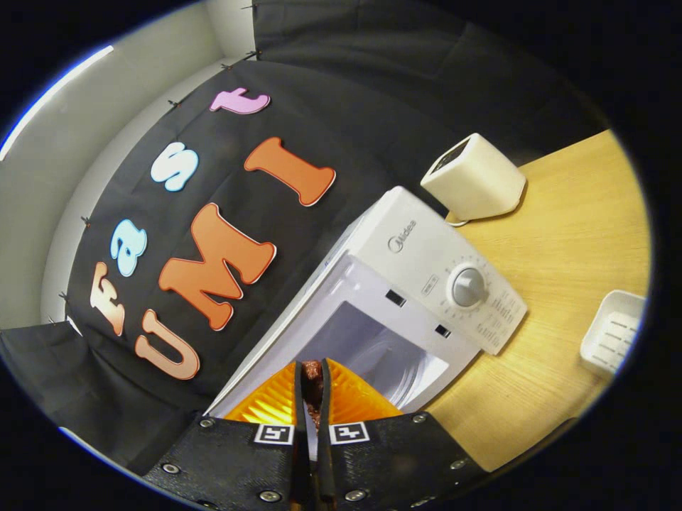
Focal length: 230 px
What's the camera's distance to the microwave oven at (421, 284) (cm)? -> 18.7 centimeters
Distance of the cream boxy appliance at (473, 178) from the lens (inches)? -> 13.4 inches
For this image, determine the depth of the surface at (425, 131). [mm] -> 700 millimeters
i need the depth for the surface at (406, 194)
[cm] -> 18.6 centimeters
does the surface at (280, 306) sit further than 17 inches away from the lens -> yes
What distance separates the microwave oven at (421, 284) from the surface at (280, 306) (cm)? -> 54.2 centimeters
